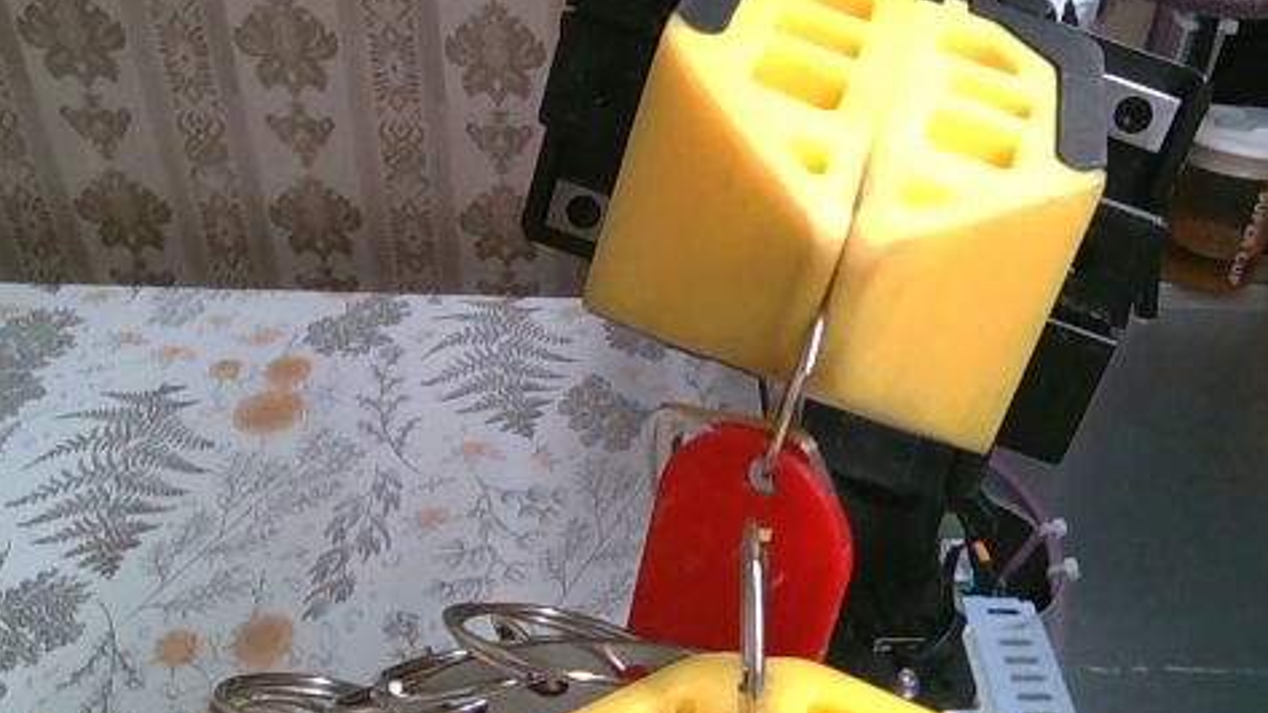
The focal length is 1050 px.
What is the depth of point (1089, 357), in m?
0.166
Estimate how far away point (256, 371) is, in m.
0.669
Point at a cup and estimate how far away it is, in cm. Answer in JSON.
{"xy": [1247, 151], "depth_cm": 76.2}
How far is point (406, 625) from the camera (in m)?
0.516
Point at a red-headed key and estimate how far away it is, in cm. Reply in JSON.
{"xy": [808, 572], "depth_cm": 12.4}
